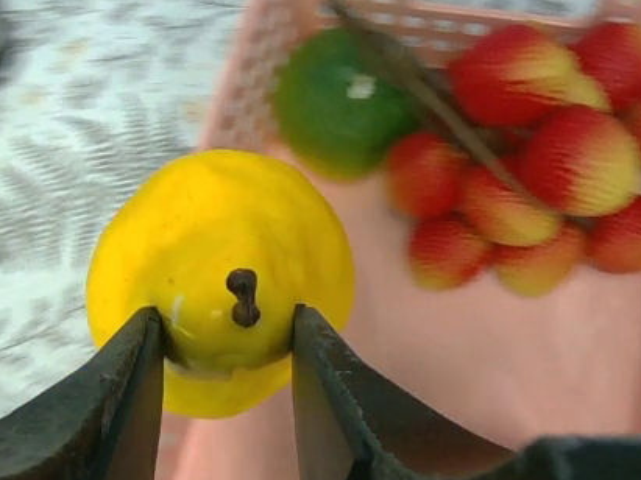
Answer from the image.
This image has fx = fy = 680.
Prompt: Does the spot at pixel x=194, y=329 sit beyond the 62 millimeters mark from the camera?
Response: yes

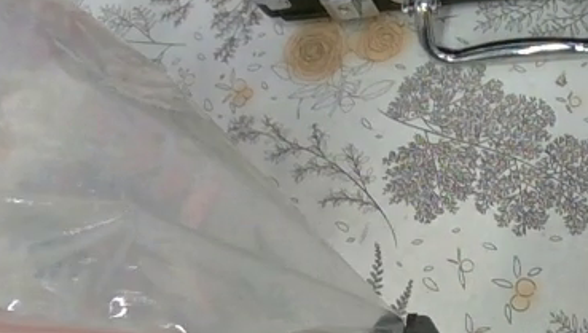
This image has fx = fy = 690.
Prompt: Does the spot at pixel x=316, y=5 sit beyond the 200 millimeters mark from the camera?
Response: yes

